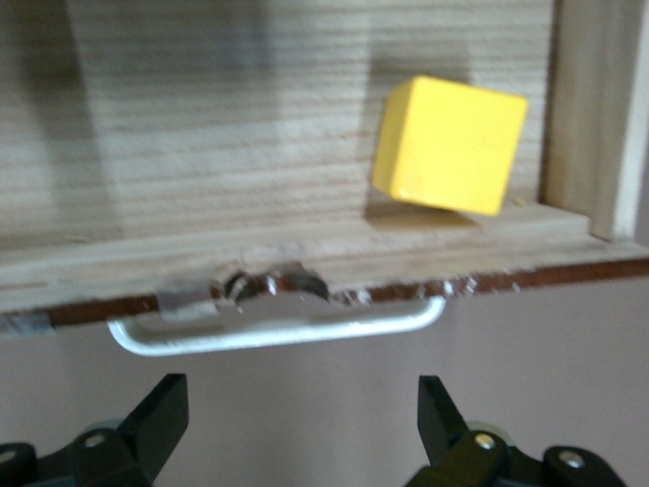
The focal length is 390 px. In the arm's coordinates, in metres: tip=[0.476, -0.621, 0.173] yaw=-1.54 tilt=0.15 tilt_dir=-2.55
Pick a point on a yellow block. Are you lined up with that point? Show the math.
Yellow block: at (449, 134)
Where the gripper would land: (300, 331)
Gap right in the picture ≈ 0.063 m
Gap up in the picture ≈ 0.106 m
Picture right, in the arm's axes = (cos(yaw), sin(yaw)) = (cos(-1.54), sin(-1.54)) = (0.031, -1.000)
Picture up, in the arm's axes = (-sin(yaw), cos(yaw)) = (1.000, 0.031)
Move = gap right × picture right + gap up × picture up = 0.063 × (0.031, -1.000) + 0.106 × (1.000, 0.031) = (0.108, -0.060) m
Goal = tip + move = (0.476, -0.621) + (0.108, -0.060) = (0.584, -0.681) m
Length of the move = √(0.108² + (-0.060)²) = 0.124 m
Lined up (within 0.02 m)? 0.124 ≥ 0.02, so no
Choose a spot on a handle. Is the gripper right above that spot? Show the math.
Handle: at (404, 317)
Where the gripper would land: (300, 331)
Gap right in the picture ≈ 0.053 m
Gap up in the picture ≈ 0.017 m
Picture right, in the arm's axes = (cos(yaw), sin(yaw)) = (cos(-1.54), sin(-1.54)) = (0.031, -1.000)
Picture up, in the arm's axes = (-sin(yaw), cos(yaw)) = (1.000, 0.031)
Move = gap right × picture right + gap up × picture up = 0.053 × (0.031, -1.000) + 0.017 × (1.000, 0.031) = (0.019, -0.052) m
Goal = tip + move = (0.476, -0.621) + (0.019, -0.052) = (0.495, -0.673) m
Length of the move = √(0.019² + (-0.052)²) = 0.055 m
Lined up (within 0.02 m)? 0.055 ≥ 0.02, so no
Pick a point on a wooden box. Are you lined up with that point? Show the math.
Wooden box: at (188, 141)
Where the gripper would land: (300, 331)
Gap right in the picture ≈ -0.054 m
Gap up in the picture ≈ 0.107 m
Picture right, in the arm's axes = (cos(yaw), sin(yaw)) = (cos(-1.54), sin(-1.54)) = (0.031, -1.000)
Picture up, in the arm's axes = (-sin(yaw), cos(yaw)) = (1.000, 0.031)
Move = gap right × picture right + gap up × picture up = -0.054 × (0.031, -1.000) + 0.107 × (1.000, 0.031) = (0.105, 0.057) m
Goal = tip + move = (0.476, -0.621) + (0.105, 0.057) = (0.581, -0.564) m
Length of the move = √(0.105² + 0.057²) = 0.119 m
Lined up (within 0.02 m)? 0.119 ≥ 0.02, so no
